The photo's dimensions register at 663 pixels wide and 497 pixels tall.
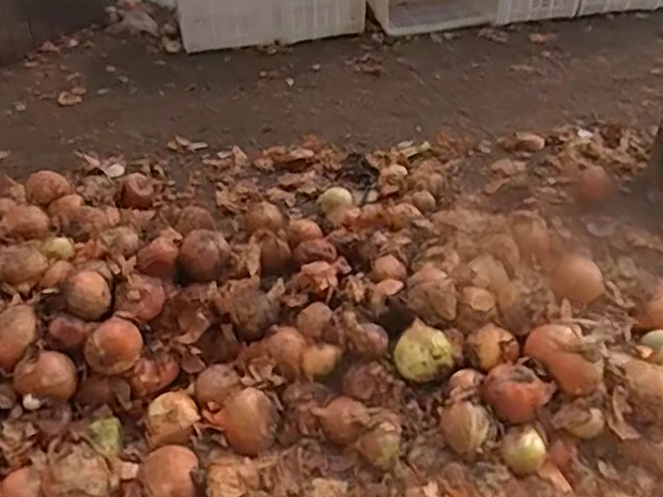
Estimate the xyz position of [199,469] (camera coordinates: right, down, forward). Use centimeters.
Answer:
(-17.5, 29.0, 92.3)

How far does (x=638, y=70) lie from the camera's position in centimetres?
223.7

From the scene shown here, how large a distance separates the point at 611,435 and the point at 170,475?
23.46 inches

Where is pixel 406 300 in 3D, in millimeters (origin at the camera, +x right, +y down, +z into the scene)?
(112, 78, 1069)

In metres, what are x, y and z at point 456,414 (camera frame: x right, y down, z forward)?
(0.159, 0.213, 0.932)

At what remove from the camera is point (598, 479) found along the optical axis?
0.969 m

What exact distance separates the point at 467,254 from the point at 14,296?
0.745 meters

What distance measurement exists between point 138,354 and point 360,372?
0.329m

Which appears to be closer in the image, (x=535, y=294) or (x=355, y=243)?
(x=535, y=294)

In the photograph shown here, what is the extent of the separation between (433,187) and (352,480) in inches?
30.05

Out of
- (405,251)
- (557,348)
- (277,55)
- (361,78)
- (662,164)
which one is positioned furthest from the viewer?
(277,55)

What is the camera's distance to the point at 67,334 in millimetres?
1010

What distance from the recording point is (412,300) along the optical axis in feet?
3.485

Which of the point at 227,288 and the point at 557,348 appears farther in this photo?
the point at 227,288

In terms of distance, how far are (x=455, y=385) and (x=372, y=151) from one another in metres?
0.886

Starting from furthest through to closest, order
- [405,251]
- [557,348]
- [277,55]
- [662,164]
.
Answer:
[277,55]
[662,164]
[405,251]
[557,348]

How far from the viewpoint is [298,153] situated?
5.812 ft

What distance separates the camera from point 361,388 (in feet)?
3.413

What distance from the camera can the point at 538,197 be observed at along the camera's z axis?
1502 mm

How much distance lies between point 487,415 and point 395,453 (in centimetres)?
13.3

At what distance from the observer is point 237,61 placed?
98.15 inches

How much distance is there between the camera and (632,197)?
161.6 cm

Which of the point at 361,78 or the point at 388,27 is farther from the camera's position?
the point at 388,27
